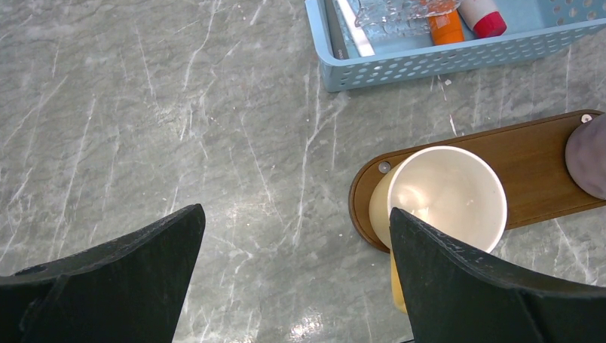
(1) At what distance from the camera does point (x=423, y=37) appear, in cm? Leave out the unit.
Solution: 36.8
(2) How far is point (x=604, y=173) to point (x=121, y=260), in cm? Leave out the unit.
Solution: 37.4
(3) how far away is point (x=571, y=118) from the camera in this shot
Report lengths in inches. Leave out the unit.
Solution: 13.1
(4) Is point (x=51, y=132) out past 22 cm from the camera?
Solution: yes
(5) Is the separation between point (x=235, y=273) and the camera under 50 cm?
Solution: yes
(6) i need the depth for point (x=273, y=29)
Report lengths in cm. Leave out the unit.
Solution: 36.6
